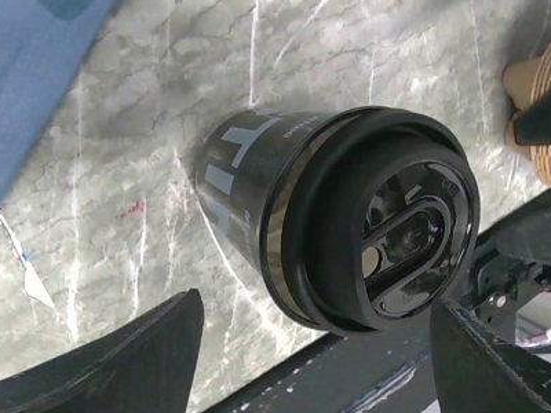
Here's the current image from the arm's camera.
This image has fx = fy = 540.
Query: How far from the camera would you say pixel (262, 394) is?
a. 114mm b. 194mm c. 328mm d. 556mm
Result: c. 328mm
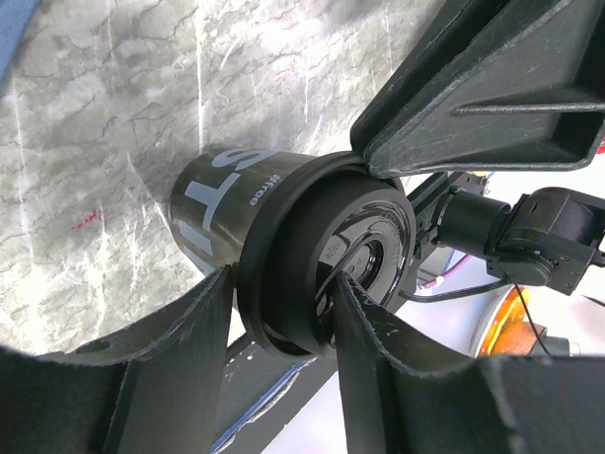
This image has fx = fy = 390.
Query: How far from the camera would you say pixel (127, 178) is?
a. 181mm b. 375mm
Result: a. 181mm
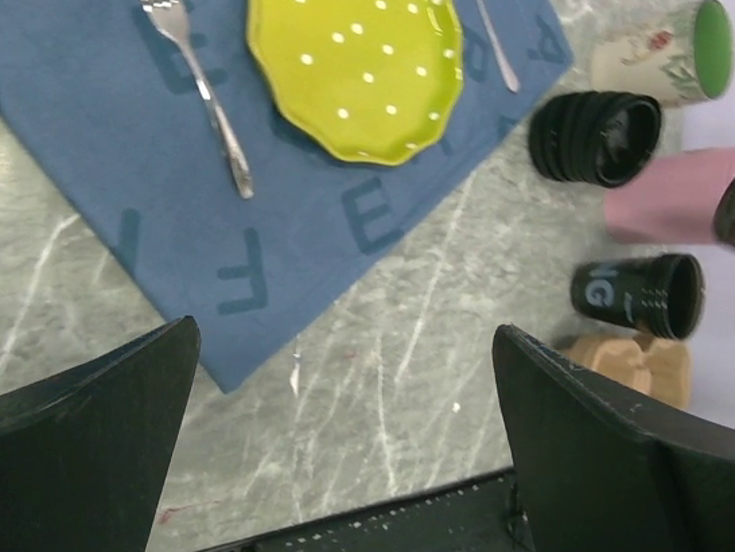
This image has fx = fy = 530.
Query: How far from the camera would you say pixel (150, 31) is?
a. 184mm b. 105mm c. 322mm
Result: c. 322mm
